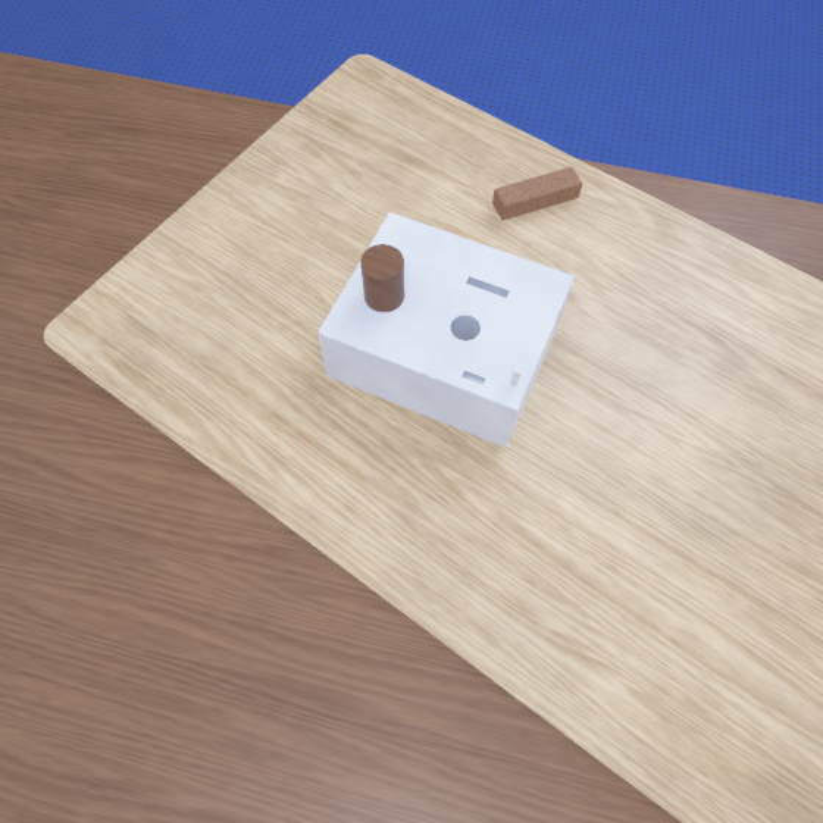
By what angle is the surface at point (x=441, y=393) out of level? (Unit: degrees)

~90 degrees

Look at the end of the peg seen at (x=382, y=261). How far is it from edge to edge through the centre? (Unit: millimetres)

~23 mm

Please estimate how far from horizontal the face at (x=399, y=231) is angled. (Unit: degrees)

~0 degrees

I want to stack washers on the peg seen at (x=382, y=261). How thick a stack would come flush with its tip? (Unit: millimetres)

~31 mm

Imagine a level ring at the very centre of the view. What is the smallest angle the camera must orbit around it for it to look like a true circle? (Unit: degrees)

~26 degrees

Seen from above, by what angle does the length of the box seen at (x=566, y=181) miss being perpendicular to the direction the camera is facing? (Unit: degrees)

~21 degrees

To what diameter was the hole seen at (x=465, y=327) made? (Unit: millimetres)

~17 mm

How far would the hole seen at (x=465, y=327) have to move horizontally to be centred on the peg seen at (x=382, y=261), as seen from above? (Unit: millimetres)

~51 mm

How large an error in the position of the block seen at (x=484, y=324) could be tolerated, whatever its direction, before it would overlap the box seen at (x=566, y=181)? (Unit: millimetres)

~64 mm

